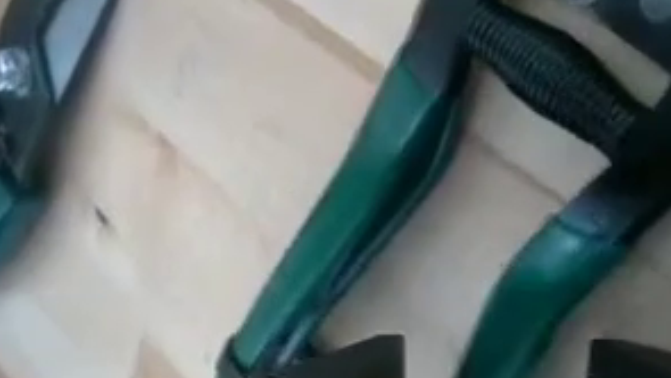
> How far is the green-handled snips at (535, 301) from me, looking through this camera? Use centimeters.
10.2
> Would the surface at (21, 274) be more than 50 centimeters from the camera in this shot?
no
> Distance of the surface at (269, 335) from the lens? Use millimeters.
130
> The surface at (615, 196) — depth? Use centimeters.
9.3
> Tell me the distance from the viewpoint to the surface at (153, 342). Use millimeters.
187
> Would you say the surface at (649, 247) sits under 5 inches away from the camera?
yes
